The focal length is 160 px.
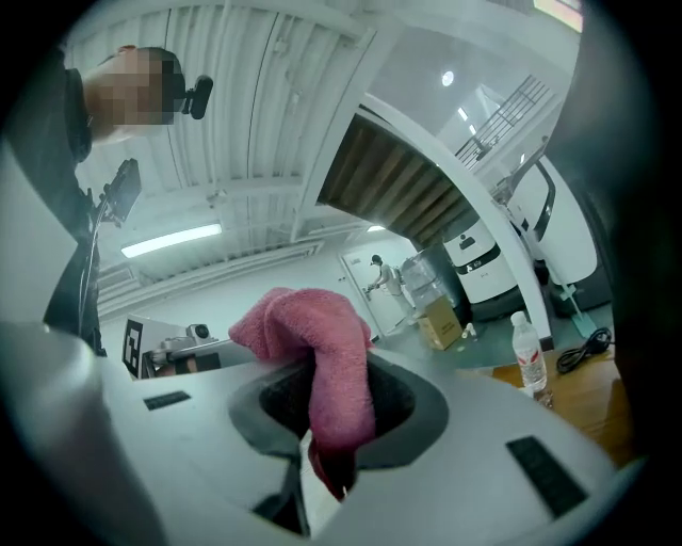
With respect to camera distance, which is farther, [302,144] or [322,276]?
[322,276]

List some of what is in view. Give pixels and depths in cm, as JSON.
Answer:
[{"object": "cloth", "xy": [320, 346], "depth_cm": 7.8}]

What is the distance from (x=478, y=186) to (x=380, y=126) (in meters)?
1.41

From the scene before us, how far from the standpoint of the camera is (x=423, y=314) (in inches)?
62.71

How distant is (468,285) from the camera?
146.7 centimetres

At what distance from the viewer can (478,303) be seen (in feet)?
4.56

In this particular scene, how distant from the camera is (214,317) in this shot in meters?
2.16

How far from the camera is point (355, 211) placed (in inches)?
98.76

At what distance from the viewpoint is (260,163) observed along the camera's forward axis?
4.956 ft

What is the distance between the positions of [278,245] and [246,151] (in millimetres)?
1894

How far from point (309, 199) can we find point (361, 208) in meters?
0.87

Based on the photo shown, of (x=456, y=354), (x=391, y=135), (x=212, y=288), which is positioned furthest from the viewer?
(x=212, y=288)

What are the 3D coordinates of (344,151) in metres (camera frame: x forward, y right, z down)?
(1.687, 0.063, -1.420)

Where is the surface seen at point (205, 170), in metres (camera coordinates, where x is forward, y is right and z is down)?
(1.201, -1.374, -1.021)

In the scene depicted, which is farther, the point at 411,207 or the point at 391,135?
the point at 411,207

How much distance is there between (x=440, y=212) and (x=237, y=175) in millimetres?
2900

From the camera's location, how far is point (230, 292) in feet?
7.99

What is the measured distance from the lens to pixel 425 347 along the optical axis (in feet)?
5.88
